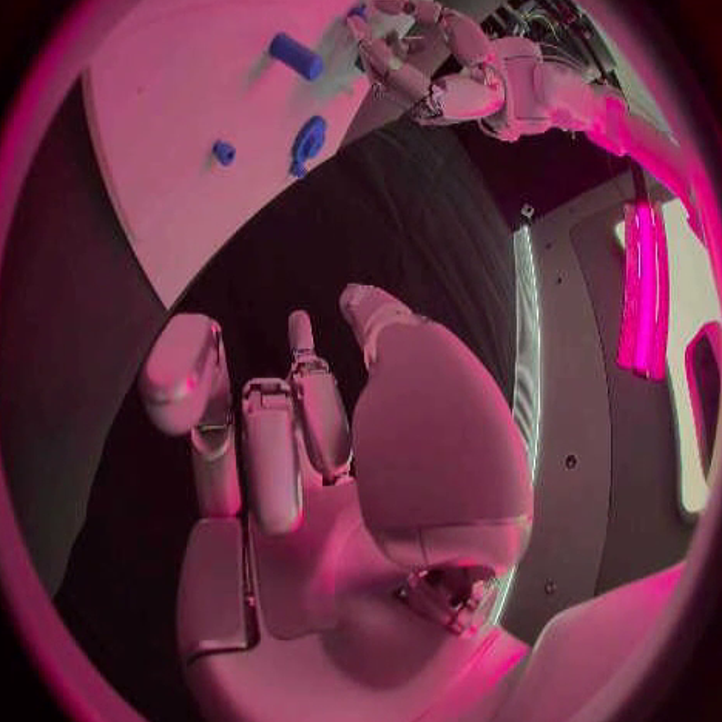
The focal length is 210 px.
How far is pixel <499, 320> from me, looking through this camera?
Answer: Pixel <499, 320> is at a depth of 157.2 centimeters.
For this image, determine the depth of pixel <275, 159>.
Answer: The distance between the lens and pixel <275, 159> is 19.7 centimeters.
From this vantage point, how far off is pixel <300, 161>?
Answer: Pixel <300, 161> has a depth from the camera of 22.9 centimeters.
